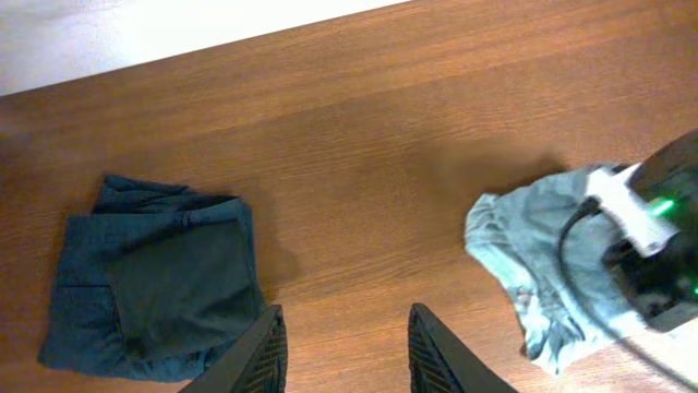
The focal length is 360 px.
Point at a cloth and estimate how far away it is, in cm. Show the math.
Pixel: (517, 219)
Edges: (524, 186), (582, 357)
Size in pixels = sqrt((582 - 524)^2 + (357 - 186)^2) = 181 px
True size: about 23.1 cm
Depth = focal length * true size / size in pixels = 360 * 23.1 / 181 = 45.9 cm
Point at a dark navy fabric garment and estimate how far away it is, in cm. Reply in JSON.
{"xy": [146, 211], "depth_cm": 49.0}
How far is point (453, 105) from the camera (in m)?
0.529
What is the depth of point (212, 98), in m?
0.557
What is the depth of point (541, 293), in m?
0.467
